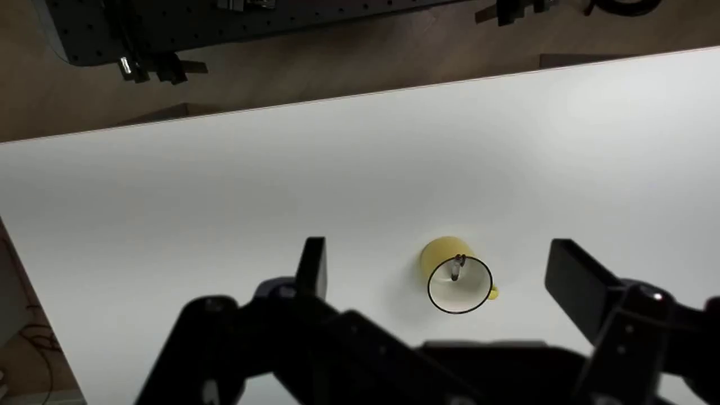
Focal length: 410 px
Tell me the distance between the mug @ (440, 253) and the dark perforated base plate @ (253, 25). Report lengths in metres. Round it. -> My estimate is 0.40m.
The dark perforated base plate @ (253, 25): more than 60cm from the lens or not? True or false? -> false
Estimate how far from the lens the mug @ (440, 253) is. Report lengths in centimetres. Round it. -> The camera is 61cm from the mug @ (440, 253).
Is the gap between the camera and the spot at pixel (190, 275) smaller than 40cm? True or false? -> false
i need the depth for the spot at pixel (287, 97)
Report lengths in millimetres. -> Approximately 1312mm.
